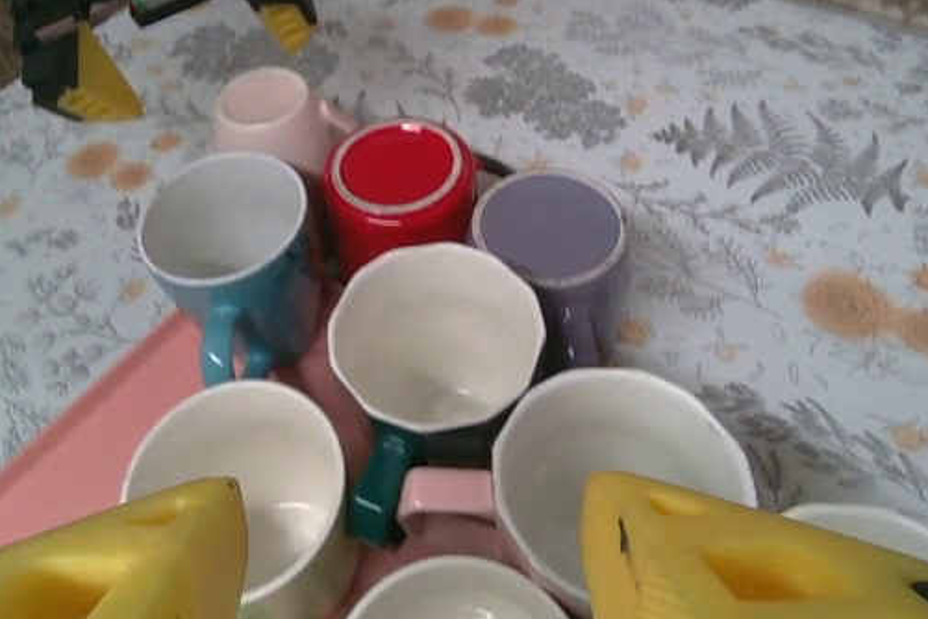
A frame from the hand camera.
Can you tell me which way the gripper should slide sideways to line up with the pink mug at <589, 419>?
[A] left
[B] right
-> B
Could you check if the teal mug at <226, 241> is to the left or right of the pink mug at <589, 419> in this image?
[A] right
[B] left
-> B
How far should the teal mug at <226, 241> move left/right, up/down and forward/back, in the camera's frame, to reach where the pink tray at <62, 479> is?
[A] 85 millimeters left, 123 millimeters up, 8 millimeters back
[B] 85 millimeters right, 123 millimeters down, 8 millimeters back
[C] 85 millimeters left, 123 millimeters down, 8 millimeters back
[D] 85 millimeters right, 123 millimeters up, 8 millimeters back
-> C
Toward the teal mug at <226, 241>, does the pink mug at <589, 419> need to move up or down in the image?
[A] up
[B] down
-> A
